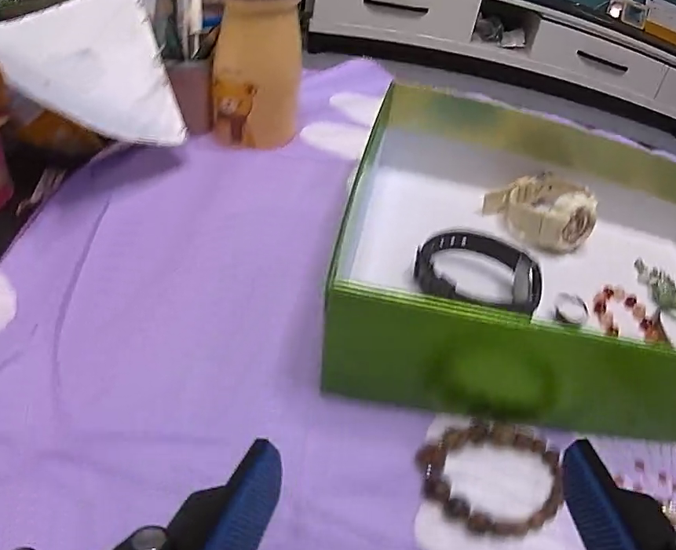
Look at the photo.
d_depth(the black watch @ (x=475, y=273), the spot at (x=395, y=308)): 0.12 m
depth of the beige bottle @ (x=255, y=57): 0.32 m
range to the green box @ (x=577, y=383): 0.18 m
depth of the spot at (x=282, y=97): 0.35 m
